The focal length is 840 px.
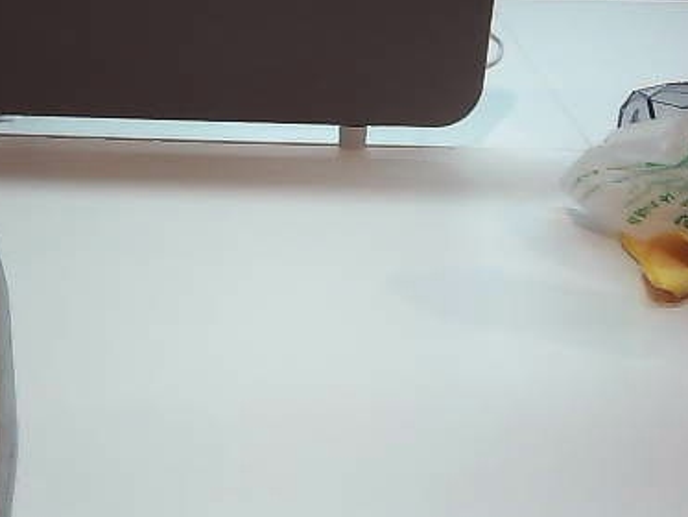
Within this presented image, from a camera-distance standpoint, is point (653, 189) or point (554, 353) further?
point (653, 189)

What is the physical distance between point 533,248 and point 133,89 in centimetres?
33.7

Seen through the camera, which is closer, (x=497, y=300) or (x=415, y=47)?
(x=497, y=300)

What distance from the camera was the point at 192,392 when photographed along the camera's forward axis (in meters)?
0.403

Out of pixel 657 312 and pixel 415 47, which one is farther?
pixel 415 47

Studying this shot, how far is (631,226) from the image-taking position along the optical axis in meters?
0.554

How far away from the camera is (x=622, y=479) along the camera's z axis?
35.8 centimetres

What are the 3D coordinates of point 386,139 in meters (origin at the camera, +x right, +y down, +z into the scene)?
(0.037, -0.106, 0.754)

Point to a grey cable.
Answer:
[4,427]

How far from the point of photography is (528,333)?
0.462m

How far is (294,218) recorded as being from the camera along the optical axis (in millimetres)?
595

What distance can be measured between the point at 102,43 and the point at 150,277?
0.237 meters

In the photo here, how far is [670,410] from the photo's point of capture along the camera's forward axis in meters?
0.402

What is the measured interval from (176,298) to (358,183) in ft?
0.725

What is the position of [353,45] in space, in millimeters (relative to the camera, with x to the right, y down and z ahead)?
(7, -162, 646)

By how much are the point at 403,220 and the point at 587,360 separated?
19.3cm

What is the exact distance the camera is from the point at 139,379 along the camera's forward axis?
0.411 metres

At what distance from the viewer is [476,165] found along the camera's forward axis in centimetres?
69.7
